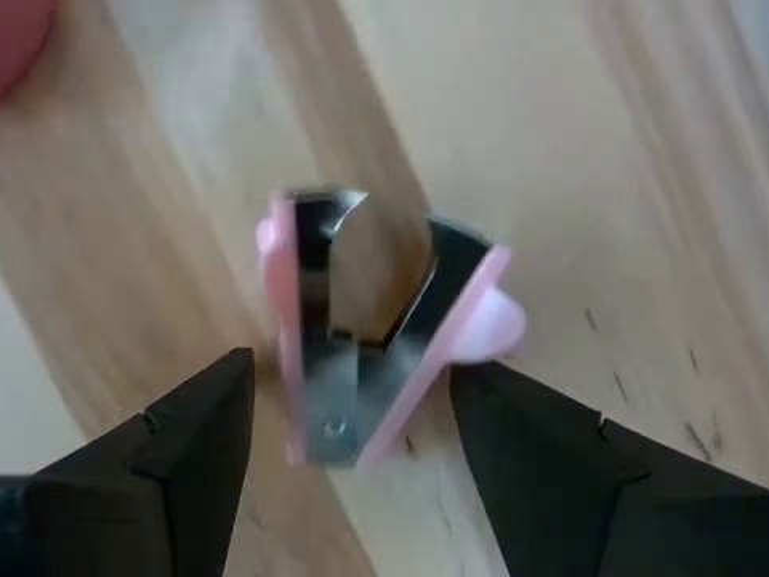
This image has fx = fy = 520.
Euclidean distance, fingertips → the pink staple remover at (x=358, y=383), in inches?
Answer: 0.5 in.
